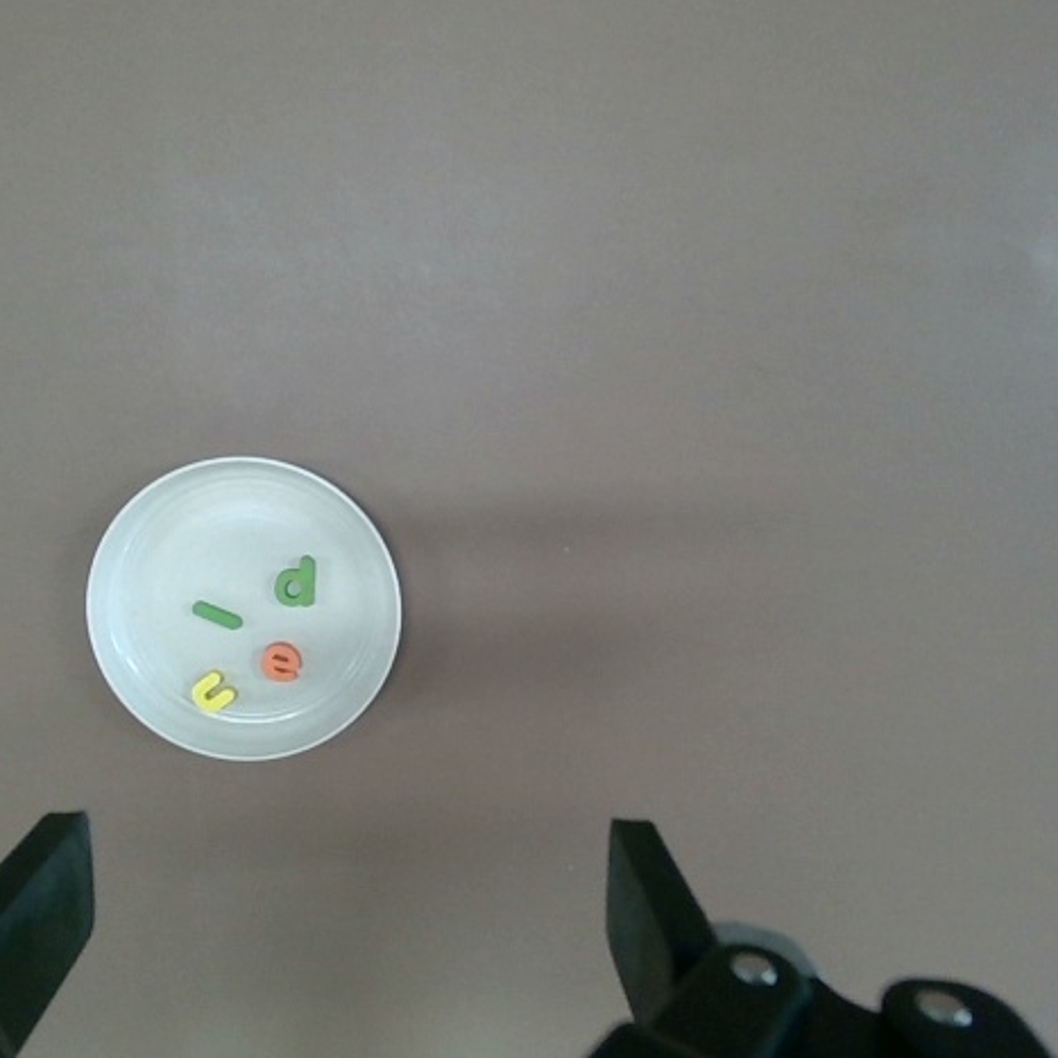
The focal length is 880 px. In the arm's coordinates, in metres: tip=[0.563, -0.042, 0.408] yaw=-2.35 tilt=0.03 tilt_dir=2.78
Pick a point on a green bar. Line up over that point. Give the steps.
Green bar: at (207, 610)
Going straight down, the gripper lands at: (386, 521)
Gap right in the image: about -0.117 m
Gap up in the image: about -0.057 m
Image right, in the arm's axes = (cos(yaw), sin(yaw)) = (cos(-2.35), sin(-2.35)) = (-0.703, -0.711)
Image up, in the arm's axes = (-sin(yaw), cos(yaw)) = (0.711, -0.703)
Move = gap right * image right + gap up * image up = -0.117 * (-0.703, -0.711) + (-0.057) * (0.711, -0.703) = (0.042, 0.123) m
Goal = tip + move = (0.563, -0.042) + (0.042, 0.123) = (0.605, 0.081) m
Distance to move = sqrt(0.042^2 + 0.123^2) = 0.130 m
Lined up to begin with (within 0.02 m)? 0.130 >= 0.02, so no
